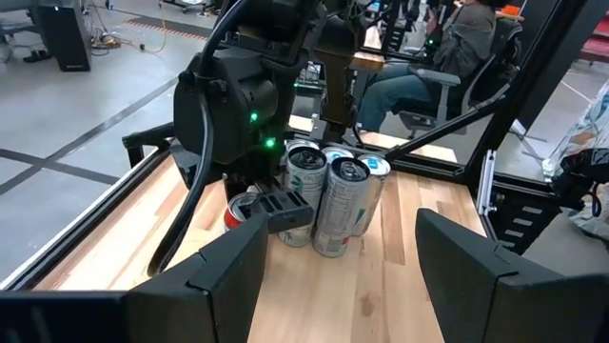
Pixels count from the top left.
fingertips → the can seen at column 379, row 167 (centimeters):
38.1
